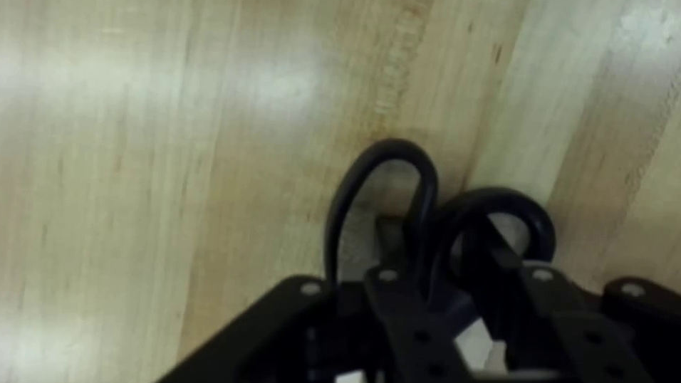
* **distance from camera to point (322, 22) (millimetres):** 151
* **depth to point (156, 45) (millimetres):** 153
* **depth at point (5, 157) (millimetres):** 162
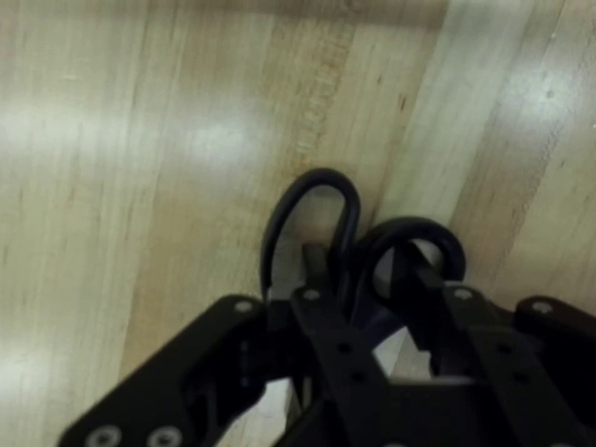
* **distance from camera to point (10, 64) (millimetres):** 147
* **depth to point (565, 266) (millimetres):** 176
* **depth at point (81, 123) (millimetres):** 153
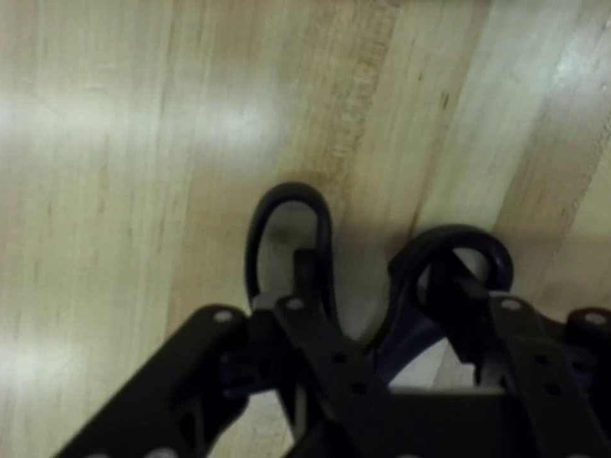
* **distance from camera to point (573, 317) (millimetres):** 120
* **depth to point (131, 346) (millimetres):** 177
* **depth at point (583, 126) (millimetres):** 155
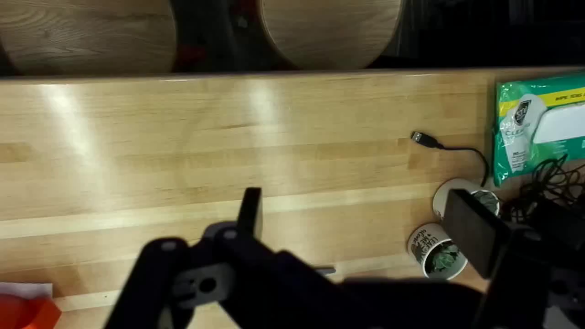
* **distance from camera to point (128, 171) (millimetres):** 450
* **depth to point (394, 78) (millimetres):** 483
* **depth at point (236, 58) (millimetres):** 1499
